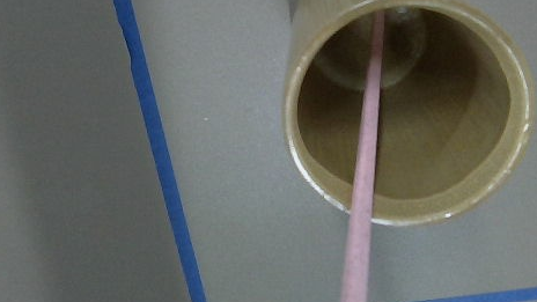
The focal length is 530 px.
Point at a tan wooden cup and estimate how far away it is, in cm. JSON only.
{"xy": [482, 129], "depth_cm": 18.2}
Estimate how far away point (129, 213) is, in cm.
33.4
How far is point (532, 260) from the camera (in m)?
0.338
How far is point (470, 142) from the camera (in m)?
0.185
